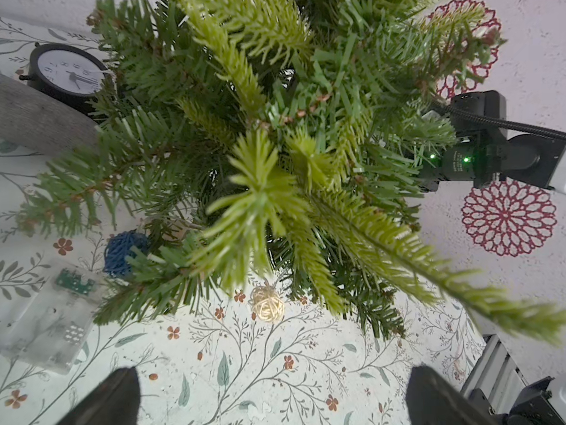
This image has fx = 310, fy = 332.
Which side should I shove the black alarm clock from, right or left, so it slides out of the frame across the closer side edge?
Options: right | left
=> right
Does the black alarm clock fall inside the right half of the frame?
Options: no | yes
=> no
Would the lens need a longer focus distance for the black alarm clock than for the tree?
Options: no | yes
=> yes
